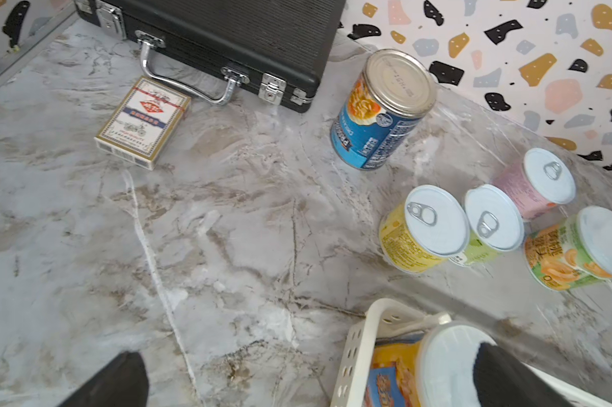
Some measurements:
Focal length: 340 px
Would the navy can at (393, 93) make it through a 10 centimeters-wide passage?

yes

